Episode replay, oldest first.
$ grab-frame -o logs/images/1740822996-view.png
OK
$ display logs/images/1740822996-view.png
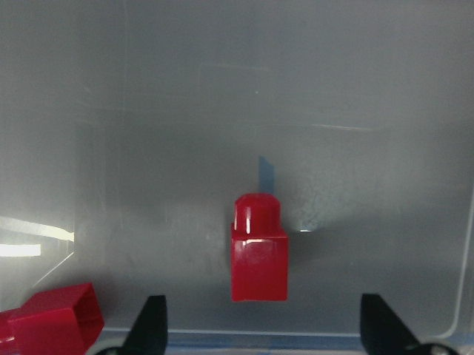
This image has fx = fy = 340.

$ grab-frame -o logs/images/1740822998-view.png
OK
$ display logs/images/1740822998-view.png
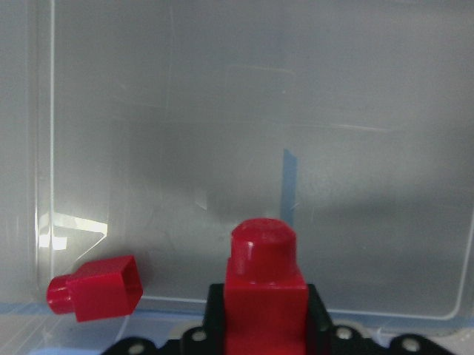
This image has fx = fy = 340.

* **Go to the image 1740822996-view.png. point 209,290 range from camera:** 226 mm
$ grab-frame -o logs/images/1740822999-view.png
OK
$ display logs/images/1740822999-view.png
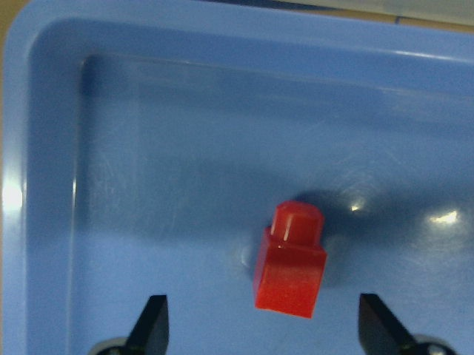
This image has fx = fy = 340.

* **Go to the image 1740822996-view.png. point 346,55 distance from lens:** 209 mm
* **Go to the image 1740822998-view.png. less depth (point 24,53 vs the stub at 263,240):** the stub at 263,240
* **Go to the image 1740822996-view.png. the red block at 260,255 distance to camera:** 186 mm
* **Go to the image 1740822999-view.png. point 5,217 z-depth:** 183 mm
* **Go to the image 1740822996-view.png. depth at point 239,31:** 204 mm
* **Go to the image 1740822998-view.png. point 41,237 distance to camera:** 251 mm
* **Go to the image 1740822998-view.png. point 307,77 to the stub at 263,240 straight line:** 142 mm
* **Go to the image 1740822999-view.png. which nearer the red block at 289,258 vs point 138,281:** the red block at 289,258
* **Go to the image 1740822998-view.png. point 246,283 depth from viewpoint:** 134 mm
